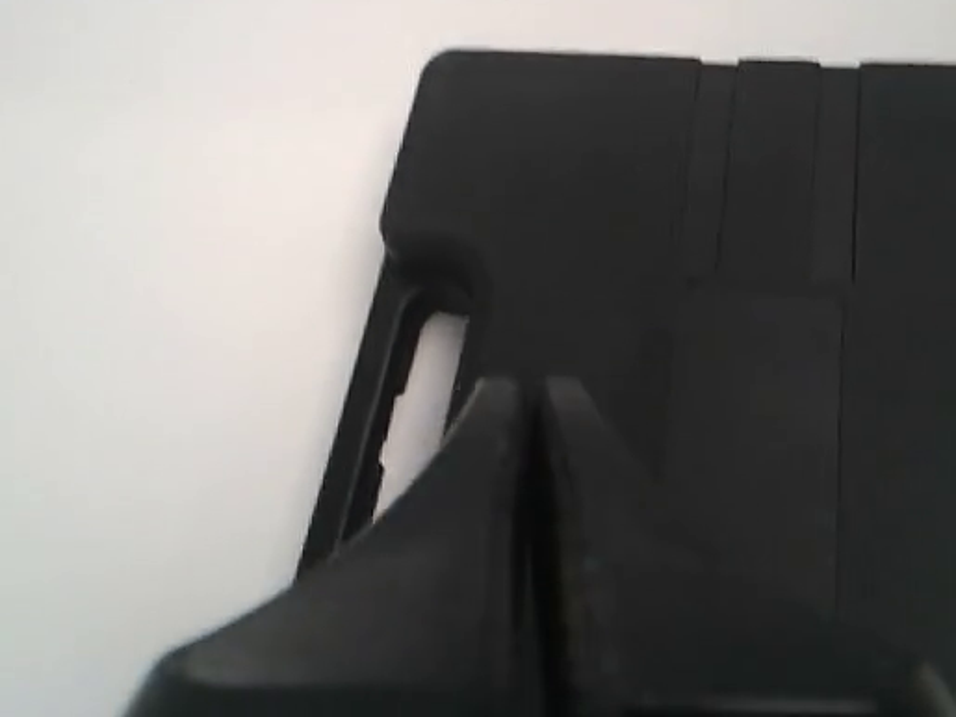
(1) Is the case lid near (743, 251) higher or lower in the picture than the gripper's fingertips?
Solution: The case lid near (743, 251) is higher in the picture.
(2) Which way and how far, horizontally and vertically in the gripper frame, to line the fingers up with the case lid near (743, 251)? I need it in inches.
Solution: Shift 2.7 inches to the right and 1.1 inches down.
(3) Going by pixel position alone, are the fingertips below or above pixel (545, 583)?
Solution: In the photo, the fingertips are above pixel (545, 583).
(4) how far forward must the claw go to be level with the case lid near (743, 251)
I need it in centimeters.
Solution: 15.7 centimeters in the pointing direction.
